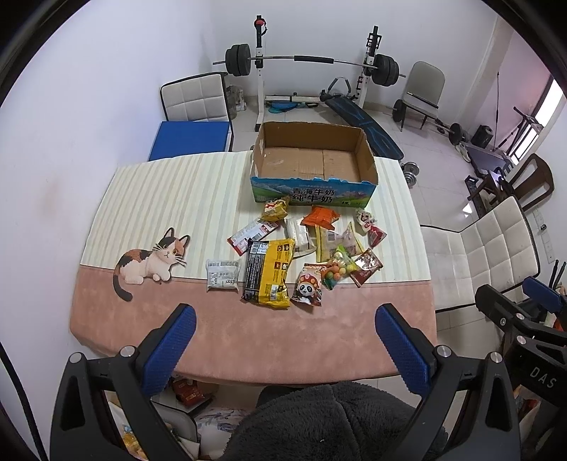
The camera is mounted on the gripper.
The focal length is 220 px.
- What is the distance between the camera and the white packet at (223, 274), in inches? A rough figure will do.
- 20 inches
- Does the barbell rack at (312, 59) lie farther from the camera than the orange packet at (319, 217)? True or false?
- true
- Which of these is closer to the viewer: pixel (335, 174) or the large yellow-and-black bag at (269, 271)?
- the large yellow-and-black bag at (269, 271)
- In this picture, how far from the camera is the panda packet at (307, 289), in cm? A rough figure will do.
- 49 centimeters
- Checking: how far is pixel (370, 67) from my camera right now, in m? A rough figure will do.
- 1.32 meters
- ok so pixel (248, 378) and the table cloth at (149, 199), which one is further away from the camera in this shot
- the table cloth at (149, 199)
